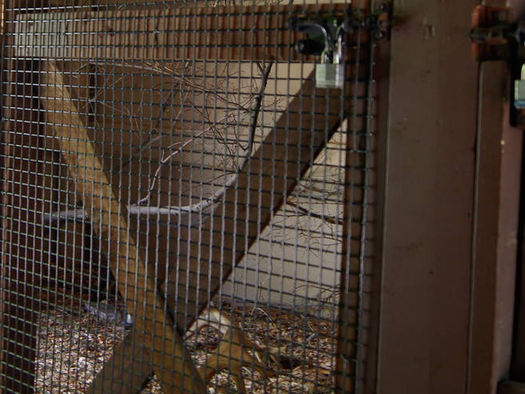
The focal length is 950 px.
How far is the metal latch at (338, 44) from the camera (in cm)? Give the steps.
Edges: (289, 24), (388, 24)
Real span ≈ 14.3 cm
Span in the image = 388 − 289 = 99 px
Depth = focal length × real span / span in the image = 950 × 14.3 / 99 = 137.2 cm
